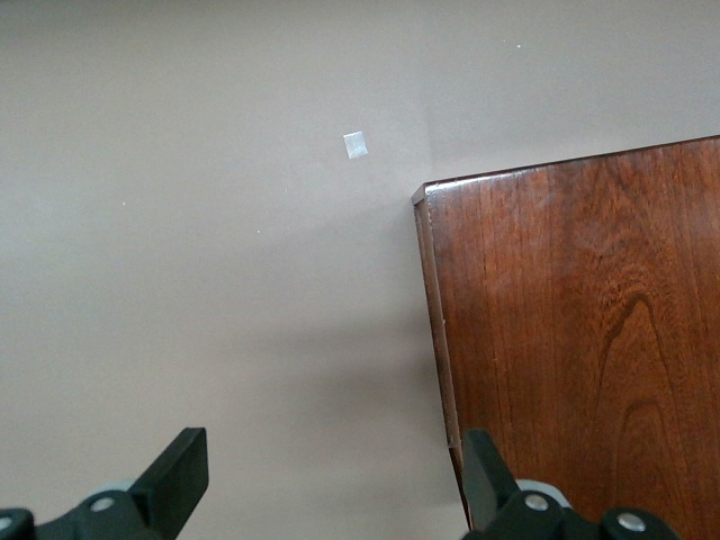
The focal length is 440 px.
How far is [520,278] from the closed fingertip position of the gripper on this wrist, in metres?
0.236

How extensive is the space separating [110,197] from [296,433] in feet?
1.311

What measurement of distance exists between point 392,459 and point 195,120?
1.688 feet

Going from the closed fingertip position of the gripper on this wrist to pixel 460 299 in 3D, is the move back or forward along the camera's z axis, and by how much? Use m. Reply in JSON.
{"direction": "forward", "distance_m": 0.188}

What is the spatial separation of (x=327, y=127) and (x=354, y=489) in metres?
0.485

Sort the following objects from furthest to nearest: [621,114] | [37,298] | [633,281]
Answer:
[37,298] → [621,114] → [633,281]

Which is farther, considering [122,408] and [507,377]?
[122,408]

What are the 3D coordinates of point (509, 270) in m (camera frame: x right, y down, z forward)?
(0.116, -0.003, 0.347)

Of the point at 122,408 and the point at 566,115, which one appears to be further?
the point at 122,408

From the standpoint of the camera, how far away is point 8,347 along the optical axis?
0.600 metres

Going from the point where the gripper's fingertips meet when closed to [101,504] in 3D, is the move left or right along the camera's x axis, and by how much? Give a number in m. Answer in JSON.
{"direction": "left", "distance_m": 0.054}

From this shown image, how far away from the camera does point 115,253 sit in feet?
1.892

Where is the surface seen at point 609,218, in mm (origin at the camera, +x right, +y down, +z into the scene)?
(192, -44, 339)

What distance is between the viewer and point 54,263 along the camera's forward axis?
0.583 meters

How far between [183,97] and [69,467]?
540mm

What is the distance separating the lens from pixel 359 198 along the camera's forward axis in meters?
0.551

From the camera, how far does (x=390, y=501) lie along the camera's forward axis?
59.8 cm

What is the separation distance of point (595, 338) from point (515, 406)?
0.085 m

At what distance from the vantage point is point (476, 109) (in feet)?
1.744

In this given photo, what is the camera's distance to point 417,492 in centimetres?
59.5

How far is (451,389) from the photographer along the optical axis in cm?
37.0

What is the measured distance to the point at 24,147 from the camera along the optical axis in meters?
0.566

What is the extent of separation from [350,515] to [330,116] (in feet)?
1.762

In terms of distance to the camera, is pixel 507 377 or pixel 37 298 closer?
pixel 507 377

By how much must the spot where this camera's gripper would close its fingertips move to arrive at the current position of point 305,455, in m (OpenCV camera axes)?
(-0.069, 0.185, 0.432)

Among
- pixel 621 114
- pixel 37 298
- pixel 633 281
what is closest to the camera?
pixel 633 281

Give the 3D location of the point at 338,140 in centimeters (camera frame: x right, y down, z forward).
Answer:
(-3.2, -16.8, 54.4)
